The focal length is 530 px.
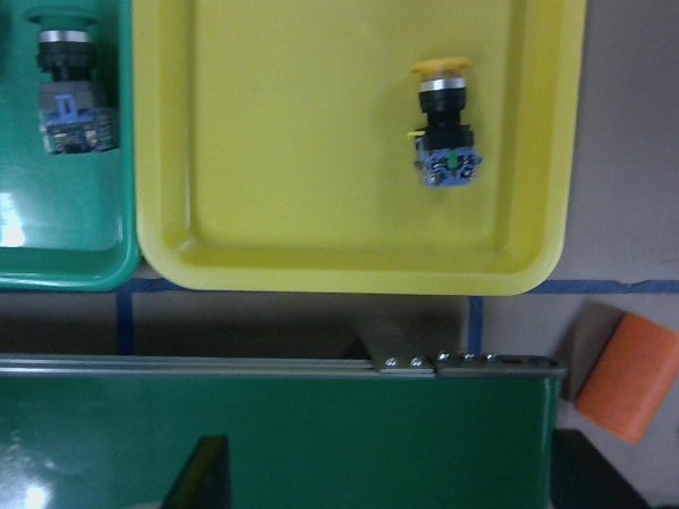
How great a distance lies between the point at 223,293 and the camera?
13.80 inches

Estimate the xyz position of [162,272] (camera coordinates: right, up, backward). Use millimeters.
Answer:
(-105, -11, -315)

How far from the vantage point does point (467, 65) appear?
12.16 inches

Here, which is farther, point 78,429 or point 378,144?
point 378,144

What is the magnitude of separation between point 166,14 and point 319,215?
0.147 metres

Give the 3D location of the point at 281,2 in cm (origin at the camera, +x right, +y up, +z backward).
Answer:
(-3.5, 15.4, -32.2)

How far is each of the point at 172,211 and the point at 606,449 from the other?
35.6 cm

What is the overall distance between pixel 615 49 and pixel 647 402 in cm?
23.9

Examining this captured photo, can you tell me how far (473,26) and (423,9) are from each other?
34mm

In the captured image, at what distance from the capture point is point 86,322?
345 mm

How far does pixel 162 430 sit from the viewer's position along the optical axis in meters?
0.289

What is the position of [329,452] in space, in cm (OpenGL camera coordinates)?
(-0.5, -11.2, -29.8)

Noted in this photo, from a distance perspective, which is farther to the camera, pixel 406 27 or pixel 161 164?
pixel 406 27

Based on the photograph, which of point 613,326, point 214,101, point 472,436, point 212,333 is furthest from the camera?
point 613,326

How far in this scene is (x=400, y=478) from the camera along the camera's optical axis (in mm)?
304

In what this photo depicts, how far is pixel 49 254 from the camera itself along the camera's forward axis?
1.082 feet

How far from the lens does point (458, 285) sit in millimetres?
332

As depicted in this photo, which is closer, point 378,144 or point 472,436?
point 472,436

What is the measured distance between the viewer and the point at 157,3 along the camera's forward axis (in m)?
0.291

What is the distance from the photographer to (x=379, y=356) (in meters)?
0.317

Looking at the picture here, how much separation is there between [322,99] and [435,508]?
25.8cm

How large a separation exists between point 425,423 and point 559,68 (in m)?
0.225

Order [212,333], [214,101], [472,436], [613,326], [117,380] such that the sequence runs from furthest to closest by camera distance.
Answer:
[613,326] → [212,333] → [214,101] → [472,436] → [117,380]
